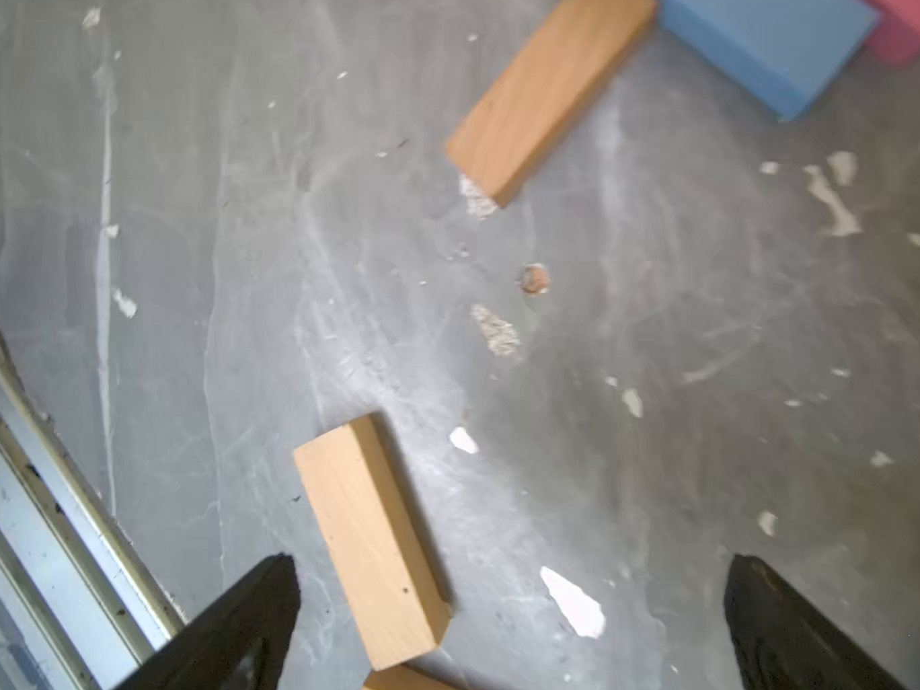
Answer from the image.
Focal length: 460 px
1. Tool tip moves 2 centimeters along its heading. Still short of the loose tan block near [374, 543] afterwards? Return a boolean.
true
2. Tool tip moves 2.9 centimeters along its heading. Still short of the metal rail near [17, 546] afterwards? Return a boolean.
true
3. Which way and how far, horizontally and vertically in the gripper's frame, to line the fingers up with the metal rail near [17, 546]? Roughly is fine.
It's 0.20 meters left and 0.07 meters down.
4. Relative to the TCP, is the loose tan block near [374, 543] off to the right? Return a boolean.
false
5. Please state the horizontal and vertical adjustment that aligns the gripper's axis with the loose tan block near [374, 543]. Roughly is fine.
Move 0.04 meters left and 0.04 meters down.
